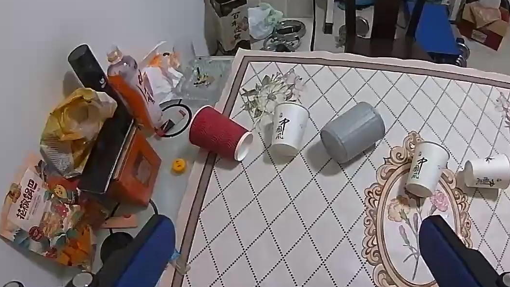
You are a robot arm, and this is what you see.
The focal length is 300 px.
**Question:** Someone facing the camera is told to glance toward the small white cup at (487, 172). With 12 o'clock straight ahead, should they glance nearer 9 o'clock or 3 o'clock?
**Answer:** 9 o'clock

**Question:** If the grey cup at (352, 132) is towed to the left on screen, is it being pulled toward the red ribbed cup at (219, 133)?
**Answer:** yes

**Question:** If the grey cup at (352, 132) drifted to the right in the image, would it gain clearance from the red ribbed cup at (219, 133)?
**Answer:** yes

